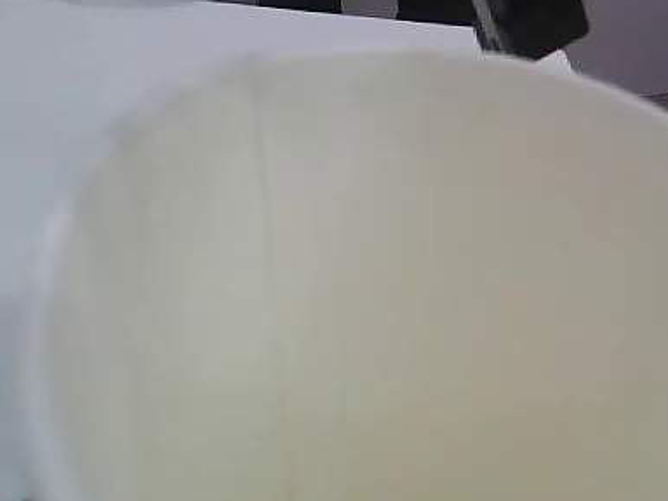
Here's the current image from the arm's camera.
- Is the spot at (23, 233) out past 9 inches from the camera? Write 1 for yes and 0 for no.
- 1
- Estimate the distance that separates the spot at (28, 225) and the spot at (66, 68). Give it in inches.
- 5.6 inches.
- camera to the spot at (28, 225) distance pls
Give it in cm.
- 33.9 centimetres.
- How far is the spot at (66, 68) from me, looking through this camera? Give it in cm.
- 45.2 centimetres.
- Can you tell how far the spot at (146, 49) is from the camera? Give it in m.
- 0.479 metres.
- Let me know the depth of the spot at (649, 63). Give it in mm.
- 2113 millimetres.
